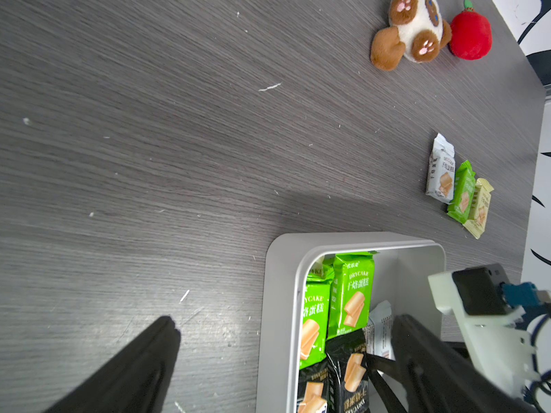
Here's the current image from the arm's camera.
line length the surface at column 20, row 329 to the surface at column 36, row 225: 56mm.
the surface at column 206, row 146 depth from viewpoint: 178mm.
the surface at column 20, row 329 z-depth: 135mm.
